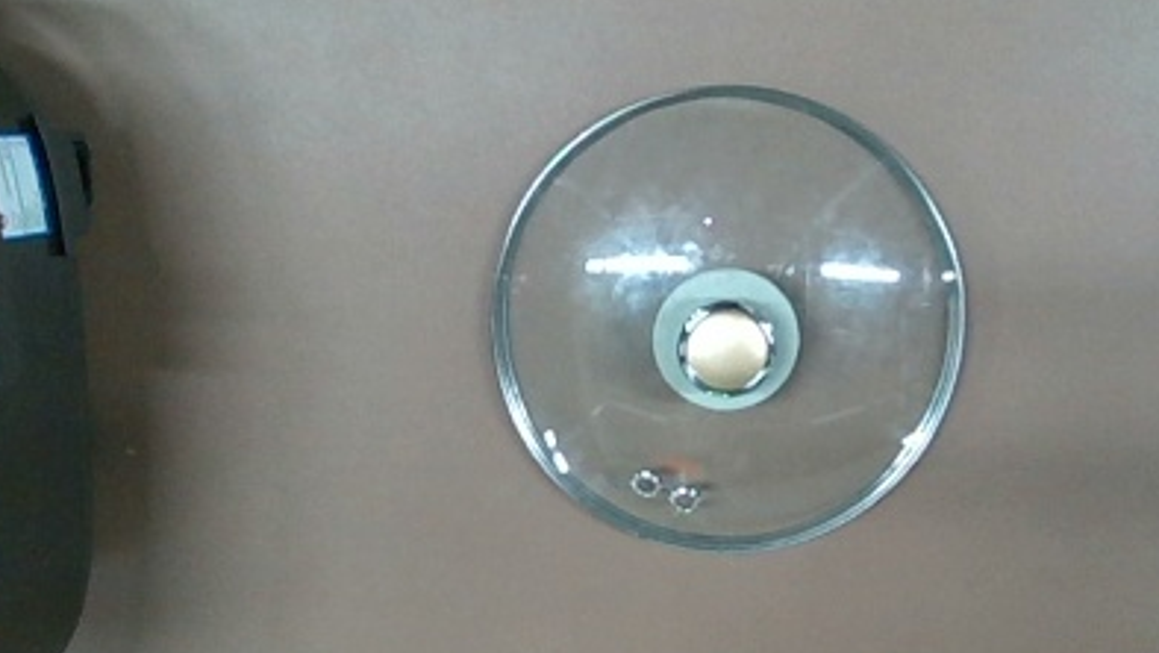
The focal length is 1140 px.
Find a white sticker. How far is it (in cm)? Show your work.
Position in the image: (19, 186)
Opposite edges: (8, 137), (27, 235)
Apparent size = √((27 - 8)² + (235 - 137)²) = 100 px
True size ≈ 4.3 cm
Distance = focal length · true size / apparent size = 1140 · 4.3 / 100 = 49.0 cm
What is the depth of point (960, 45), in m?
0.56
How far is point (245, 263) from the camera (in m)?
0.59
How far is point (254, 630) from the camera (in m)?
0.62
